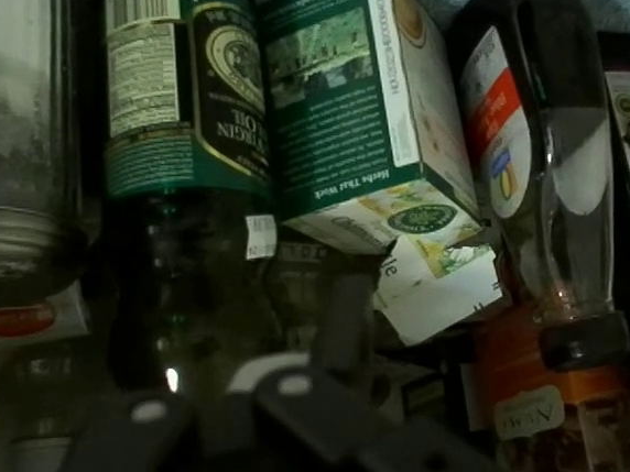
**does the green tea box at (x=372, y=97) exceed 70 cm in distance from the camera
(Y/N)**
N

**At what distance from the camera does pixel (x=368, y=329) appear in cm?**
Somewhere near 14.5 cm.

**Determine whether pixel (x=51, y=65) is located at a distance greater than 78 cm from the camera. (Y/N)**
N

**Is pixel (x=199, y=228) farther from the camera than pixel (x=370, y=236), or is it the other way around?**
pixel (x=370, y=236)

